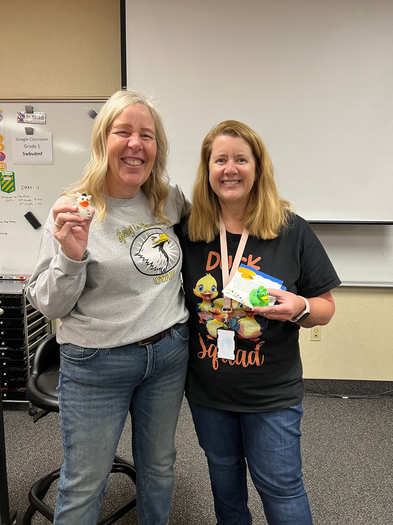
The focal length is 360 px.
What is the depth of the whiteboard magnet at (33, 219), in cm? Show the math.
Edge pixels: (26, 212), (38, 227)
Physical size ≈ 15.4 cm
Size in pixels = √((38 - 26)² + (227 - 212)²) = 19 px
Depth = focal length × physical size / size in pixels = 360 × 15.4 / 19 = 291.8 cm
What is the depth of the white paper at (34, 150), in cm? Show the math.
Edge pixels: (12, 148), (52, 148)
Physical size ≈ 31.2 cm
Size in pixels = 52 - 12 = 40 px
Depth = focal length × physical size / size in pixels = 360 × 31.2 / 40 = 280.8 cm
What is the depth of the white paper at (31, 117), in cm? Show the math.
Edge pixels: (16, 117), (46, 118)
Physical size ≈ 22.3 cm
Size in pixels = √((46 - 16)² + (118 - 117)²) = 30 px
Depth = focal length × physical size / size in pixels = 360 × 22.3 / 30 = 267.6 cm
